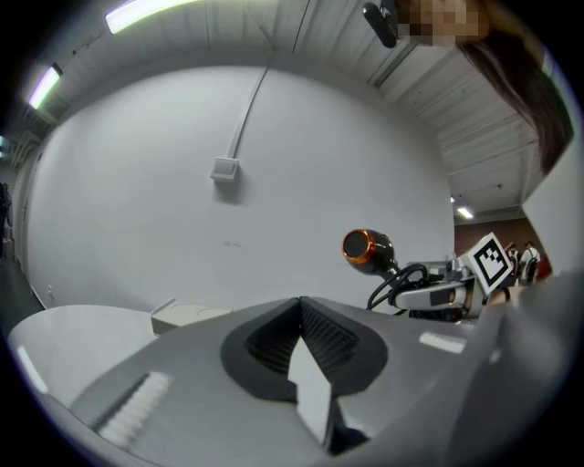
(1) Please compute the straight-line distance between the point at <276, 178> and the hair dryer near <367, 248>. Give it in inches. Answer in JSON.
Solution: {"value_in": 16.9}
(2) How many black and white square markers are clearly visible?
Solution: Just one
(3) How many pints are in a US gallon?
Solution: There are eight pints in a US gallon.
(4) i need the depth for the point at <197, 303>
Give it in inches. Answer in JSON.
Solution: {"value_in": 16.1}
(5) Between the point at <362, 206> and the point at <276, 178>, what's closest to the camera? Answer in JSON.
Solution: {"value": "point at <276, 178>"}
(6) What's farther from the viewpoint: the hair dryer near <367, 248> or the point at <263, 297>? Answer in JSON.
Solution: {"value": "point at <263, 297>"}
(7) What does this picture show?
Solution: It is a fisheye view from a gripper facing a white wall, with a black and orange device and other equipment to the right and a person partly in view at the top right.
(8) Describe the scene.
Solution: A wide fisheye view looks past dark gripper fingers toward a plain white wall in a large indoor space with a ribbed ceiling and strip lights. On the right are a black and orange device resembling a hair dryer and some equipment with a black and white square marker. A person with long dark hair, face blurred out, leans in at the top right.
